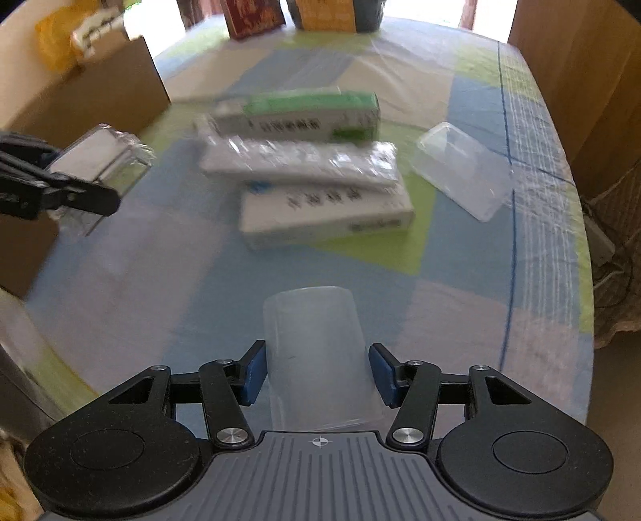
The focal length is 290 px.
distance from pixel (322, 351) to pixel (550, 193)?
(1) 183 mm
(2) 277 mm
(3) 81 mm
(4) 122 mm
=> (2)
Is pixel (367, 182) nearer to the camera than pixel (152, 105), or the other way round?
(1) pixel (367, 182)
(2) pixel (152, 105)
=> (1)
Give the depth of pixel (295, 225) relative to the camera.
(1) 94 mm
(2) 200 mm
=> (2)
Which is nearer to us in this shot, pixel (89, 323) or pixel (322, 351)?
(1) pixel (89, 323)
(2) pixel (322, 351)
=> (2)
what depth is pixel (550, 193) at
(1) 62 mm
(2) 226 mm
(3) 118 mm
=> (2)
Determine the distance from pixel (367, 182) to pixel (475, 222).
(1) 145 mm
(2) 216 mm
(3) 322 mm
(4) 97 mm
=> (4)
Camera-to-pixel (475, 222) range?
(1) 325 mm
(2) 733 mm
(3) 216 mm
(4) 488 mm
=> (3)
